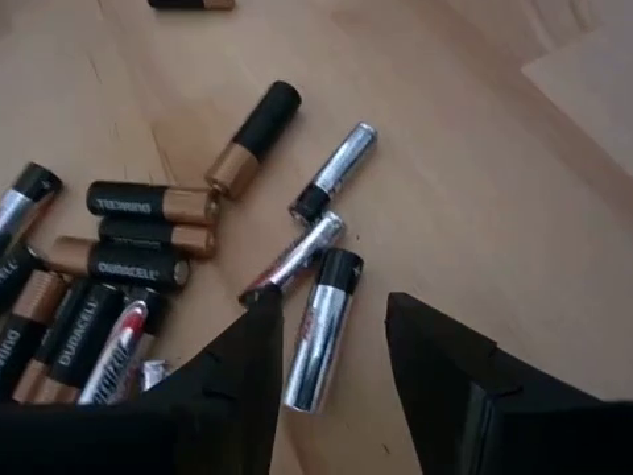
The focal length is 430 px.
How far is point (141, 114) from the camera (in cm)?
18.5
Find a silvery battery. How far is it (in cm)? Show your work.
Pixel: (307, 206)
Opposite edges: (297, 219), (373, 127)
Span in pixels = sqrt((373 - 297)^2 + (219 - 127)^2) = 119 px
Real span: about 4.4 cm
Distance = focal length * real span / span in pixels = 430 * 4.4 / 119 = 15.9 cm
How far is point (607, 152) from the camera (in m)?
0.145
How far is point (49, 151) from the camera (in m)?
0.185
